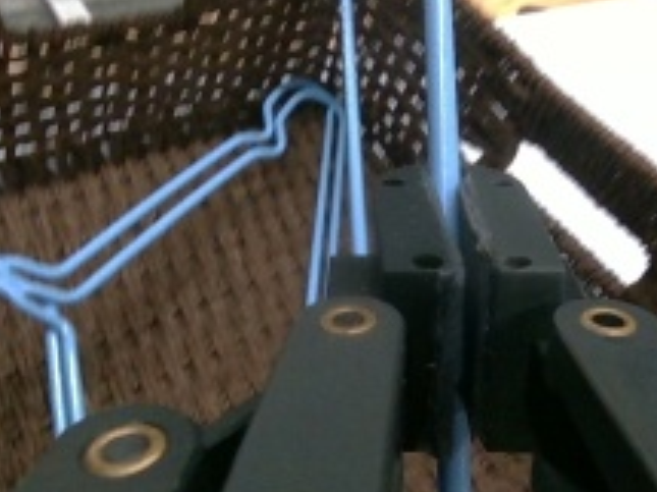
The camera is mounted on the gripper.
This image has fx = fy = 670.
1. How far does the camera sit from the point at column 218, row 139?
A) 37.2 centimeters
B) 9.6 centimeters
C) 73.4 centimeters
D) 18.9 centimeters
A
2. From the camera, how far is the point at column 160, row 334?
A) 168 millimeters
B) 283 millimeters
B
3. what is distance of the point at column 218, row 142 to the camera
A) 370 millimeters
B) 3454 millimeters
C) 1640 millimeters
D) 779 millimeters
A
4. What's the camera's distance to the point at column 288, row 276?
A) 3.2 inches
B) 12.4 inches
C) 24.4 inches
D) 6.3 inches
B
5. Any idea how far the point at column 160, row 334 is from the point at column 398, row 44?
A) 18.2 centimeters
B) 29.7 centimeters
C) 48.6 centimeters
A
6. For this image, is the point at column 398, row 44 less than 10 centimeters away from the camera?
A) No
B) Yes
A
